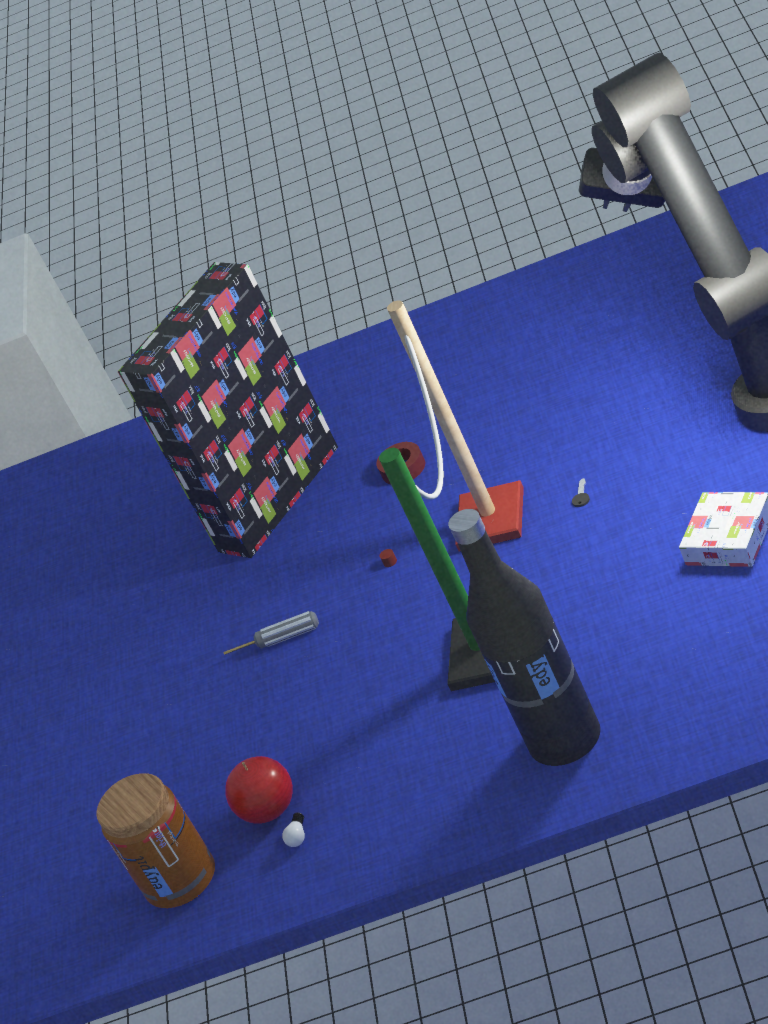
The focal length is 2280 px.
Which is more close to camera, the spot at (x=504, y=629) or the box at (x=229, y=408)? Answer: The spot at (x=504, y=629) is closer.
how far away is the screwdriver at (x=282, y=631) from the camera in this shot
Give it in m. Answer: Looks like 2.53 metres.
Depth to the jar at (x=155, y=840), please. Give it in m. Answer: Maybe 2.23 metres.
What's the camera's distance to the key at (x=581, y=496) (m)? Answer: Estimated at 2.54 metres.
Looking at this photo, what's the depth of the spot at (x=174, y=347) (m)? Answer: 2.54 metres from the camera.
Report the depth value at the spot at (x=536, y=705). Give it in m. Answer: 2.20 metres or so.
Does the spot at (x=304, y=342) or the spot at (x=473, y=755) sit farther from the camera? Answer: It would be the spot at (x=304, y=342).
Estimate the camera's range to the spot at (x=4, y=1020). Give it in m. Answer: About 2.27 metres from the camera.
